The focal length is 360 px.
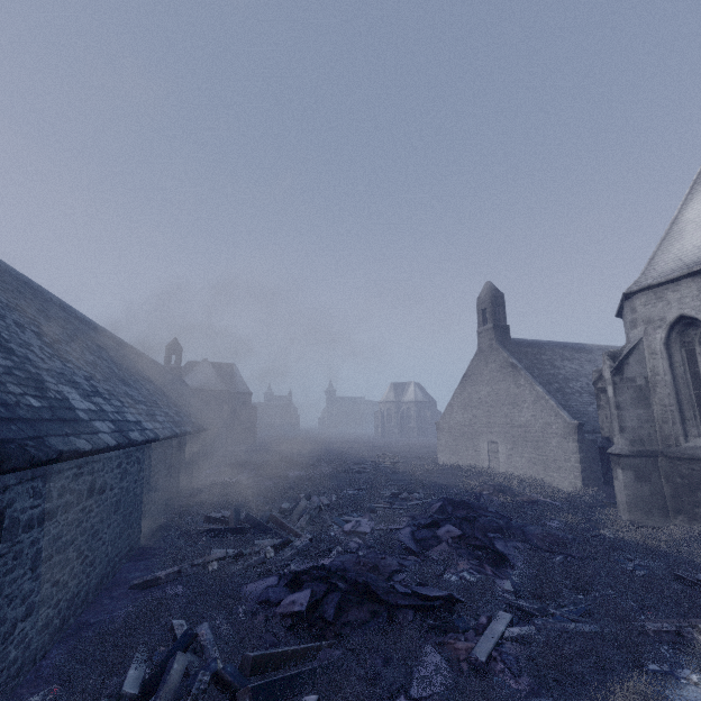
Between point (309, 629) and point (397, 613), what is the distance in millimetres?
1329

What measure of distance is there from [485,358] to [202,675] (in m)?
23.7

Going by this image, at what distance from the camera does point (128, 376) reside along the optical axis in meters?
14.4

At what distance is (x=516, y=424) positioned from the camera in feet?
70.4

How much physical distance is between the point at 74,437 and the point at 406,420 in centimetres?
7360

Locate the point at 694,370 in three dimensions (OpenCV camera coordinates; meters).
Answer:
(10.29, 0.60, 10.71)

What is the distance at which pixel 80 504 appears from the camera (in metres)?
6.01

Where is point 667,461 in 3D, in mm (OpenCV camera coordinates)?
(9422, 3302, 10647)

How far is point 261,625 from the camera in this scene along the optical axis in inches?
200

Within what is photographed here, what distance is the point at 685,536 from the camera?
9.17 meters

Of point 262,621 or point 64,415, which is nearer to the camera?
point 262,621

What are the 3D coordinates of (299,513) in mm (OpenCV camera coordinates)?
(-1600, 5137, 11271)

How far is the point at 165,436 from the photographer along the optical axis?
36.3ft

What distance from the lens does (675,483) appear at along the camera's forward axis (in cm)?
1048

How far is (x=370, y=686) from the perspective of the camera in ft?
13.4

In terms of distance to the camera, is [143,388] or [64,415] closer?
[64,415]

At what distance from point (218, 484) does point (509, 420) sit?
1688 cm

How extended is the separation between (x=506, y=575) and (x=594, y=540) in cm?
316

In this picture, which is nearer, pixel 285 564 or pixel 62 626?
pixel 62 626

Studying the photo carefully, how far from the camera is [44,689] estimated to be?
427 cm

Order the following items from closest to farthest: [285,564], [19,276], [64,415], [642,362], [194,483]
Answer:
[64,415] → [285,564] → [642,362] → [19,276] → [194,483]

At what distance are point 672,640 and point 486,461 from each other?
20163 millimetres

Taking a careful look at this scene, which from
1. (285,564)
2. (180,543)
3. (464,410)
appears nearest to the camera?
(285,564)
